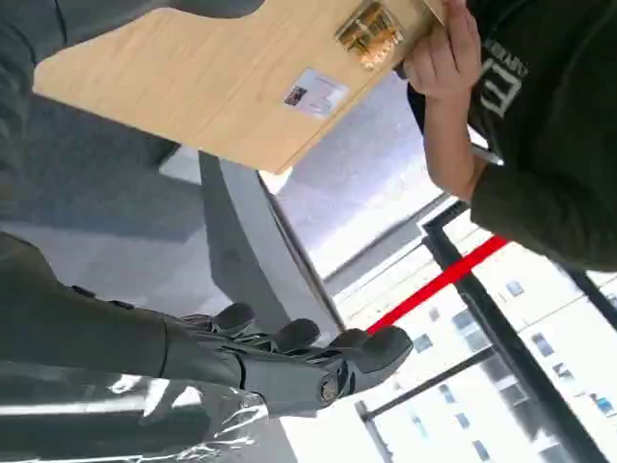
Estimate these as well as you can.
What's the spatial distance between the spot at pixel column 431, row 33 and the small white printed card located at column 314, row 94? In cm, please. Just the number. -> 15.2
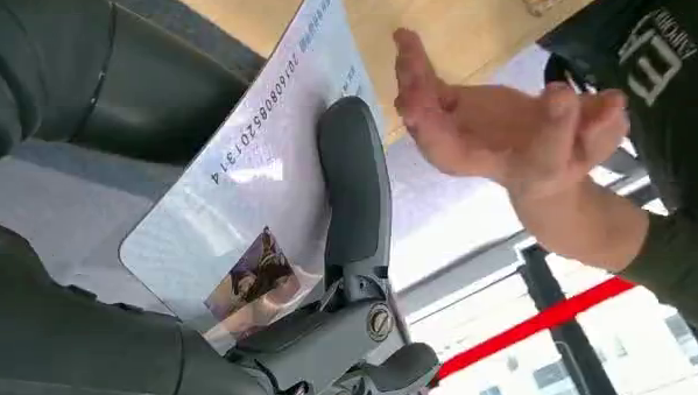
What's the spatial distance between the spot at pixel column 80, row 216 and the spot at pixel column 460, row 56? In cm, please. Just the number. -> 163.8
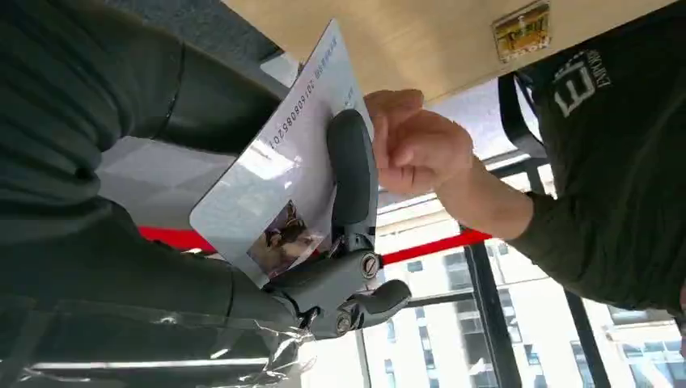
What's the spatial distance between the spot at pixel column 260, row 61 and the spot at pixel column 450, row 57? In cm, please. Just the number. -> 124.9
